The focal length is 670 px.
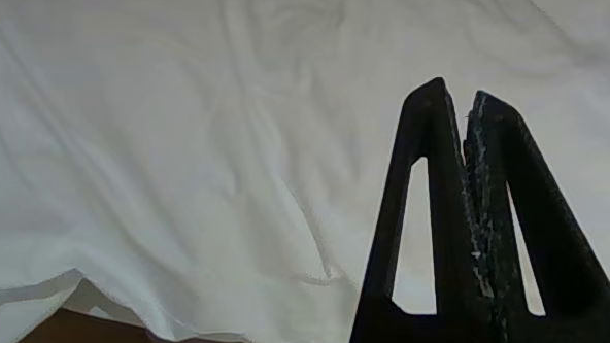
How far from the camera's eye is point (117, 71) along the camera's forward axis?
1.597 ft

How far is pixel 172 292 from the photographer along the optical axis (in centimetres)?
52.6

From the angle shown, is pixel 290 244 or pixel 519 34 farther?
pixel 290 244

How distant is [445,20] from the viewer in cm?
45.4

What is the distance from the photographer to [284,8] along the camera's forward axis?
0.48m

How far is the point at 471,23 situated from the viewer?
45.0cm

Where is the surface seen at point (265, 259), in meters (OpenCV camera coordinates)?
(-0.027, 0.063, 0.498)

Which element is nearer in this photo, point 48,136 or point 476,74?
point 476,74

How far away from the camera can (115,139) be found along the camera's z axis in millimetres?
488

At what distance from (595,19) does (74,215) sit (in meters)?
0.40

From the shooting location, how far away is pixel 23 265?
19.76 inches

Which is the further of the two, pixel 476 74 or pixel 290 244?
pixel 290 244

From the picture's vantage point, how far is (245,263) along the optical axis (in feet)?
1.64

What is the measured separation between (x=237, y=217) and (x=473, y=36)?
0.686 ft

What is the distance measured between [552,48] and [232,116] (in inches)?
8.93

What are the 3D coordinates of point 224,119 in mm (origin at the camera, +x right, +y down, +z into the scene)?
(-54, -36, 477)

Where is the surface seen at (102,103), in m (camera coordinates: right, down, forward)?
(-0.137, -0.048, 0.488)

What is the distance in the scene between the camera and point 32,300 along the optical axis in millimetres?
553

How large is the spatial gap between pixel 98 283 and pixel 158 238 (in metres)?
0.07

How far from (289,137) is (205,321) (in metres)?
0.17

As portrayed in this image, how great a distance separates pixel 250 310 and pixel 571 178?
260mm
